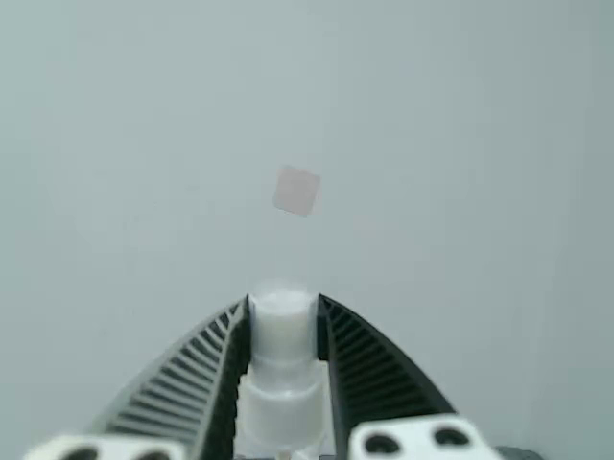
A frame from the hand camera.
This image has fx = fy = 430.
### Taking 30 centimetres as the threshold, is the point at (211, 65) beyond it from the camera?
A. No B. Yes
B

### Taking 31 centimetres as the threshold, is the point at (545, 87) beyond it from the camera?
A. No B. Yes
B

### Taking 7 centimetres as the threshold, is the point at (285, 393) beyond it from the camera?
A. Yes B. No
A

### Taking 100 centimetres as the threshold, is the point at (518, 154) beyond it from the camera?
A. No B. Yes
A

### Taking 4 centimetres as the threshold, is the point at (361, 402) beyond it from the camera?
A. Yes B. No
A

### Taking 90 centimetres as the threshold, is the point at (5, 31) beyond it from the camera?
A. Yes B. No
B

